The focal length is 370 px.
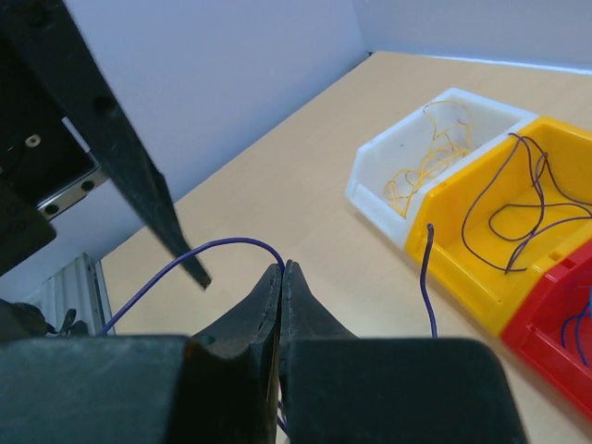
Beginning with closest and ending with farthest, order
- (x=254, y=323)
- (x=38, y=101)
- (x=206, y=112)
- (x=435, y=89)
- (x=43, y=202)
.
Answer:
(x=254, y=323) → (x=38, y=101) → (x=43, y=202) → (x=435, y=89) → (x=206, y=112)

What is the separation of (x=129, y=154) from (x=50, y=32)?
0.156 feet

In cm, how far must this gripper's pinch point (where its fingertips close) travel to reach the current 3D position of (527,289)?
20.4

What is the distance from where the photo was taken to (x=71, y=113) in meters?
0.14

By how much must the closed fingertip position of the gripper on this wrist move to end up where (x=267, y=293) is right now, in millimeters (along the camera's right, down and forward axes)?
(-4, 1, -42)

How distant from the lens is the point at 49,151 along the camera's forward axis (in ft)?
0.53

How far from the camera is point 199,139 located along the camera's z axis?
0.72 m

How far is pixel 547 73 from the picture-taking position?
0.51 m

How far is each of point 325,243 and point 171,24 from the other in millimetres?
461

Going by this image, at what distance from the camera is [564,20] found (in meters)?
0.47

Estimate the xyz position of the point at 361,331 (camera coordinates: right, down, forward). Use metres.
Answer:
(0.063, 0.107, 0.364)

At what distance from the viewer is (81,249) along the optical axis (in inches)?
27.74

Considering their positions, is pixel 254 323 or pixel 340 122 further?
pixel 340 122

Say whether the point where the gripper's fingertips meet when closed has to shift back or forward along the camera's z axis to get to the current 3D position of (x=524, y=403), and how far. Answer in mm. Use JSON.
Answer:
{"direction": "forward", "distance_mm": 121}

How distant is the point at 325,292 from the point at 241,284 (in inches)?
4.79

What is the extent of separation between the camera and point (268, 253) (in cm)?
49.4

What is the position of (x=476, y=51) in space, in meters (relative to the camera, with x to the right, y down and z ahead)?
(0.298, -0.289, 0.603)

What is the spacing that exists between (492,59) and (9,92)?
25.79 inches

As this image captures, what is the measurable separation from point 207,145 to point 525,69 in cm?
56.1

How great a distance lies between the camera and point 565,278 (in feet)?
0.81

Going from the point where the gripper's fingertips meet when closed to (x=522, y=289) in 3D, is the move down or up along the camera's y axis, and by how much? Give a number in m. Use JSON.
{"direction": "down", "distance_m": 0.028}

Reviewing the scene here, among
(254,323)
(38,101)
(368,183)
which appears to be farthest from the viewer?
(368,183)

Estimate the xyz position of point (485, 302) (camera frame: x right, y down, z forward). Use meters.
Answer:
(0.150, 0.062, 0.291)

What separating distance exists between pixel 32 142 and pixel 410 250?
0.31 meters

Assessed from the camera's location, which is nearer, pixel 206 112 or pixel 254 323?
pixel 254 323

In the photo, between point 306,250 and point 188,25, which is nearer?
point 306,250

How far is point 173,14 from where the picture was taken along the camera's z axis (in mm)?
605
